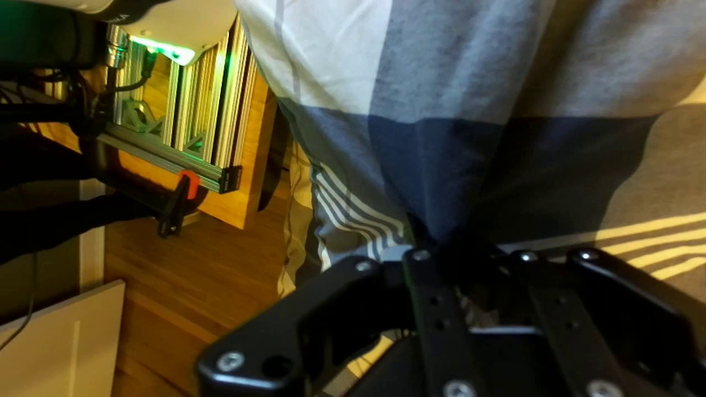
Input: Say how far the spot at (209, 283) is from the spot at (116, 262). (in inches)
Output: roughly 22.6 inches
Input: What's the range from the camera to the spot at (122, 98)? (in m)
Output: roughly 0.591 meters
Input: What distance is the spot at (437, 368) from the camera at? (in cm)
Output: roughly 7.4 centimeters
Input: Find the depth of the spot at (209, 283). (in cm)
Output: roughly 169.4 centimeters
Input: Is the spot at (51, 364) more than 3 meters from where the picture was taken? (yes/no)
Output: no
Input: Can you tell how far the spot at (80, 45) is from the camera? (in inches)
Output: roughly 22.3 inches
